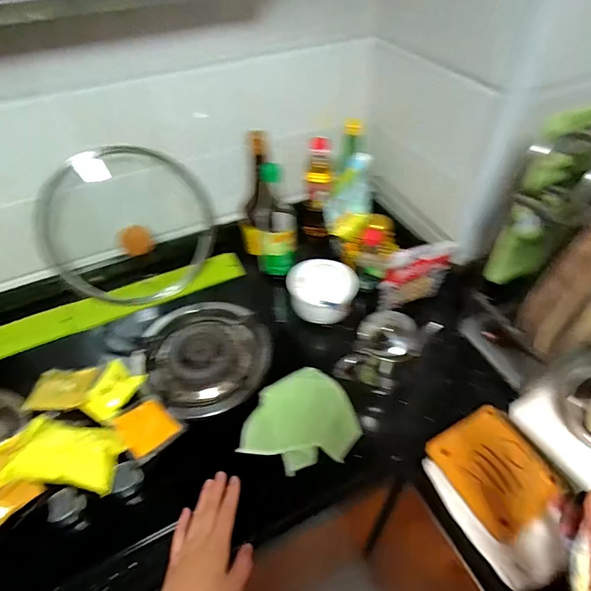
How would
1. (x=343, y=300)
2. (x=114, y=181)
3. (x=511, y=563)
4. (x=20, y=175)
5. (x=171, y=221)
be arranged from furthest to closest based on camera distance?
(x=20, y=175), (x=171, y=221), (x=114, y=181), (x=343, y=300), (x=511, y=563)

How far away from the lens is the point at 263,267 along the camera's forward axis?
826mm

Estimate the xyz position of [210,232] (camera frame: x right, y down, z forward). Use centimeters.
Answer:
(-16.9, -12.7, 82.4)

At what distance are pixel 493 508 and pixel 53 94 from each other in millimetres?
1269

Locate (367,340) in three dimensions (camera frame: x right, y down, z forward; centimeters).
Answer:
(10.7, 6.7, 61.5)

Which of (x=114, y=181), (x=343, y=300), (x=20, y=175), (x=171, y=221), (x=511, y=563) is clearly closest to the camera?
(x=511, y=563)

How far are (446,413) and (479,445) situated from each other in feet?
0.56

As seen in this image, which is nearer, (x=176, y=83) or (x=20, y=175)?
(x=176, y=83)

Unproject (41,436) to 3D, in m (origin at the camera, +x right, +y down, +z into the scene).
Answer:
(-0.350, 0.194, 0.570)

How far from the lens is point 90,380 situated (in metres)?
0.66

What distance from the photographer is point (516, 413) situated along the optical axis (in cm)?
64.9

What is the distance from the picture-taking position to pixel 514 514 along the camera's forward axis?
53.3 centimetres

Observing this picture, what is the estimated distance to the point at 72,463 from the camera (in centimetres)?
55.3

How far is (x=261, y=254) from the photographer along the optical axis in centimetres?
81.4

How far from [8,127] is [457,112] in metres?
1.01

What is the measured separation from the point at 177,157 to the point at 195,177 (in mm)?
48

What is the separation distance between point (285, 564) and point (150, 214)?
37.16 inches

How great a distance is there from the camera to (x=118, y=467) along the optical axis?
1.825 ft

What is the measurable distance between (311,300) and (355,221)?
20.7 cm

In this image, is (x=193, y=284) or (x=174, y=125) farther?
(x=193, y=284)

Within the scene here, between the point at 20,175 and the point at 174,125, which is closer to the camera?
the point at 174,125

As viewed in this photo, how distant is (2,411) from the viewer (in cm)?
61.9

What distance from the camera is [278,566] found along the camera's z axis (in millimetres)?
1079
